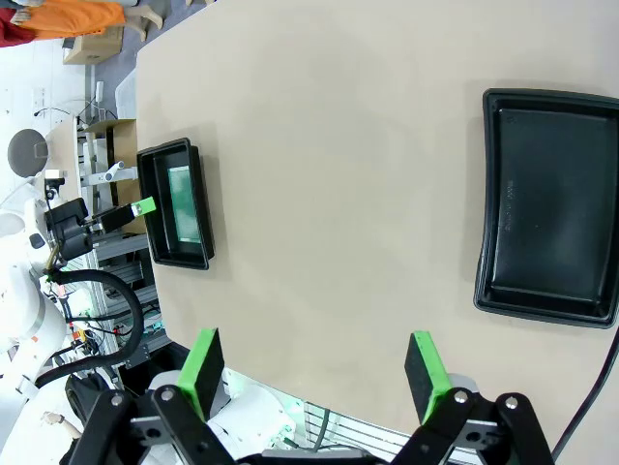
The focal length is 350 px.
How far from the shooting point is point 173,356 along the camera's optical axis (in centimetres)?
237.1

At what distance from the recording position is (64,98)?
236.4 centimetres

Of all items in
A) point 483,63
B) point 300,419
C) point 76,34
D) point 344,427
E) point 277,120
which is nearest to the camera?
point 483,63

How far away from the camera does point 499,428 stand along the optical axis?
0.263ft

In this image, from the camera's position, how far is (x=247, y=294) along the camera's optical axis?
497 mm

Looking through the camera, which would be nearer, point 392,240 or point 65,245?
point 392,240

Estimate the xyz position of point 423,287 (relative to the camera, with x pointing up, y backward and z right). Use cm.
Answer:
(-4.7, -34.1, 11.7)

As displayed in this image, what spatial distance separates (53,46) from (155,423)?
3565 mm

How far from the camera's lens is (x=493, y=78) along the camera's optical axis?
254 millimetres

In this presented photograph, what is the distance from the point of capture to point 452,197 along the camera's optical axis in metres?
0.304

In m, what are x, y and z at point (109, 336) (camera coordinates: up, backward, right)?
(-0.457, -1.432, -0.963)

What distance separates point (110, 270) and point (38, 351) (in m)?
1.768

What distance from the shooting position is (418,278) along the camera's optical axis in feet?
1.121

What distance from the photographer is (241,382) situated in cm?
76.3

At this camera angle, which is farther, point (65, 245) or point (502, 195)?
point (65, 245)

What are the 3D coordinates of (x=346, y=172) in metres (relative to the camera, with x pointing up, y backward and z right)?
(0.073, -0.362, 0.040)

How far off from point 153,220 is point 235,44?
31.3cm

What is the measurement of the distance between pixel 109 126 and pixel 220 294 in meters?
1.538

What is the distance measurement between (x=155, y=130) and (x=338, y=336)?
45.9cm

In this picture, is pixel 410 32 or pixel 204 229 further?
pixel 204 229

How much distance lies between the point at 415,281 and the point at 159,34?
2.299 m

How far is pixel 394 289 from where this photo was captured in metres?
0.360

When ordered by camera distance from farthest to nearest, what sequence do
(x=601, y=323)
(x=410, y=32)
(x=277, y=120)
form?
1. (x=277, y=120)
2. (x=410, y=32)
3. (x=601, y=323)
